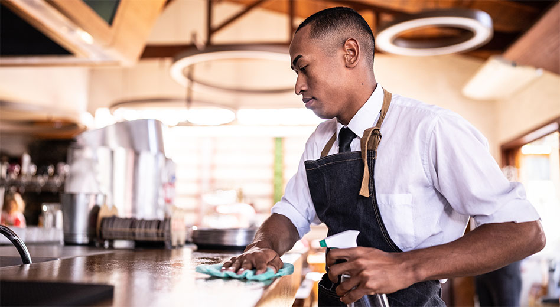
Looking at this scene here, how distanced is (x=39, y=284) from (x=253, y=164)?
8.33 metres

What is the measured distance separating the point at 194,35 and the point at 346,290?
17.3ft

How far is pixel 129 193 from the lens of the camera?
101 inches

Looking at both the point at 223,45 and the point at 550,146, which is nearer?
the point at 223,45

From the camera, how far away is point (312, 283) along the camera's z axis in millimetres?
3180

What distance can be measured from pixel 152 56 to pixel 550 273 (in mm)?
6744

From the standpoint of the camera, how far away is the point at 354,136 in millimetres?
1461

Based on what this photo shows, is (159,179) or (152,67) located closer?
(159,179)

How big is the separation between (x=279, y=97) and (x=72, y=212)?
6893 mm

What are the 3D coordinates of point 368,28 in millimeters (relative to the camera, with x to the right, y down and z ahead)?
(274, -386, 1482)

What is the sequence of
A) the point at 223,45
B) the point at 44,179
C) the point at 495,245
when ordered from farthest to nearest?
the point at 44,179, the point at 223,45, the point at 495,245

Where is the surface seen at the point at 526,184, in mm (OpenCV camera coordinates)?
(3765, 475, 7348)

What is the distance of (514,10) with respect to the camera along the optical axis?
6113mm

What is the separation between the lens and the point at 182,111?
8.44 m

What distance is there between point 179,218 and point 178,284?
3.96 feet

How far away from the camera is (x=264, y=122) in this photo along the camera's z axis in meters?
8.91

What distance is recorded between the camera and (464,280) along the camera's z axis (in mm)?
5324

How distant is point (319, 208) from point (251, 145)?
25.3 feet

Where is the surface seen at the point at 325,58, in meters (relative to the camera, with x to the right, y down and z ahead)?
(0.13, -0.28, 1.39)

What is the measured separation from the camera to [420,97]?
8.64 metres

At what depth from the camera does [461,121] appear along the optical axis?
1.22 metres

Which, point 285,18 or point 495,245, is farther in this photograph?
point 285,18

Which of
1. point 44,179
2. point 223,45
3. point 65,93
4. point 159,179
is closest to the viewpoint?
point 159,179
